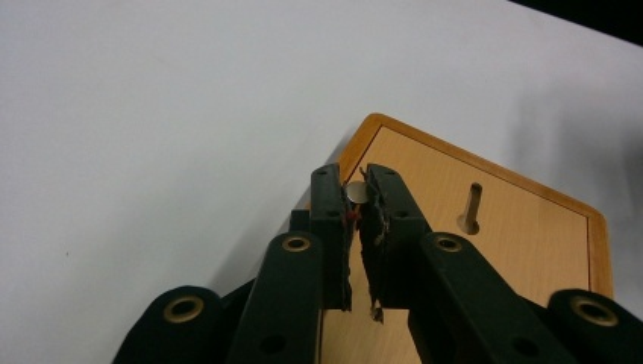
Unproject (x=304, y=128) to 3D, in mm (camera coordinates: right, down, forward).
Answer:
(-10, -31, 187)

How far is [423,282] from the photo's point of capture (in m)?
0.067

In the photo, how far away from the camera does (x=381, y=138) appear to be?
16.1 centimetres

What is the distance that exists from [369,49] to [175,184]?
0.173 m

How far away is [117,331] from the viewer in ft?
0.376

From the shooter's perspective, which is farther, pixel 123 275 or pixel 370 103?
pixel 370 103

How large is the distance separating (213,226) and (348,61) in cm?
15.3

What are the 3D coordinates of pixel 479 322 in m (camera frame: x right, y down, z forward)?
(0.024, 0.021, 0.050)

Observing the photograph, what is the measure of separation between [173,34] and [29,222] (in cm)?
14.6

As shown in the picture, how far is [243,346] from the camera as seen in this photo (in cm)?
4.6

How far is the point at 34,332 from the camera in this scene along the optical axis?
0.363ft

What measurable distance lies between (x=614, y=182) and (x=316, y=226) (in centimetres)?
22.4

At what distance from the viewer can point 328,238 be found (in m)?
0.077

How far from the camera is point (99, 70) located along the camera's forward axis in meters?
0.188

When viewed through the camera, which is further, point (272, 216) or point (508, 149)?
point (508, 149)

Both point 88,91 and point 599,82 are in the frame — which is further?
point 599,82

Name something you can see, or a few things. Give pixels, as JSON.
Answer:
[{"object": "wooden board", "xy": [486, 251]}]

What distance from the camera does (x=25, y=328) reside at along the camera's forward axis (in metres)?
0.111
